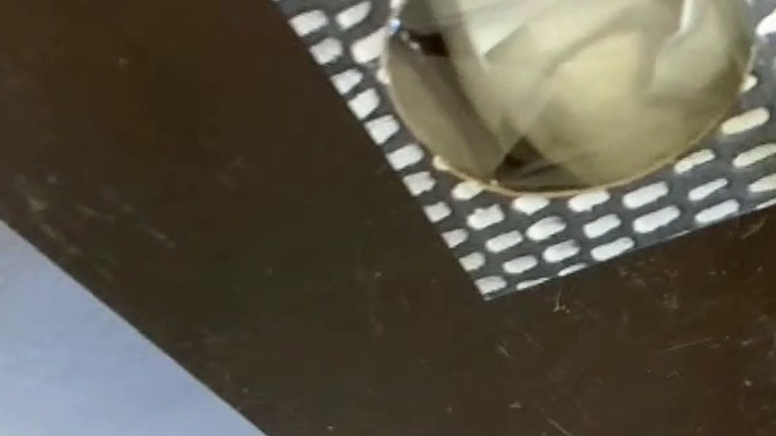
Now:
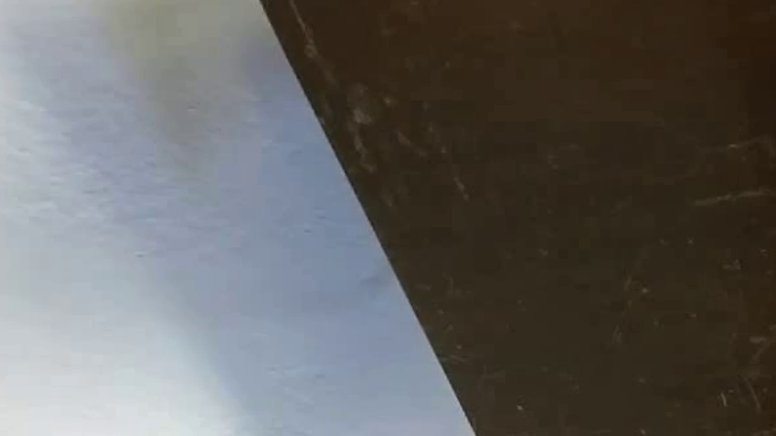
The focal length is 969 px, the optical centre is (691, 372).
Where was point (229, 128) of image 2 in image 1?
[10, 263]
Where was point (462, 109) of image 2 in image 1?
[122, 162]
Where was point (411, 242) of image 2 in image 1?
[149, 307]
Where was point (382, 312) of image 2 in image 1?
hidden
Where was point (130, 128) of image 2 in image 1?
out of view
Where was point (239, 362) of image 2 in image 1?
out of view
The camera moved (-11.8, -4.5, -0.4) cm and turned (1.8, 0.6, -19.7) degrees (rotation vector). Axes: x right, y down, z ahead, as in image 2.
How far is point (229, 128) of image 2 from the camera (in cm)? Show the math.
Same point in image 1: (10, 263)
Lens distortion: small
Without the rotation = (10, 263) rotated by (-1.8, -0.6, 19.7) degrees = (71, 68)
Parallax in x = 71 - 229 = -158 px
Pixels from centre = 71 - 691 = -620 px
Depth = (focal length * move right - pixels from centre * move ahead) / parallax = (969 * (-11.8) - (-620) * (-0.4)) / (-158) = (-11434.2 - 248) / (-158) = -11682.2 / (-158) = 73.9 cm
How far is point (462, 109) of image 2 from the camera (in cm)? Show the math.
Same point in image 1: (122, 162)
Lens distortion: small
Without the rotation = (122, 162) rotated by (-1.8, -0.6, 19.7) degrees = (213, 12)
Parallax in x = 213 - 462 = -249 px
Pixels from centre = 213 - 691 = -478 px
Depth = (focal length * move right - pixels from centre * move ahead) / parallax = (969 * (-11.8) - (-478) * (-0.4)) / (-249) = (-11434.2 - 191.2) / (-249) = -11625.4 / (-249) = 46.7 cm
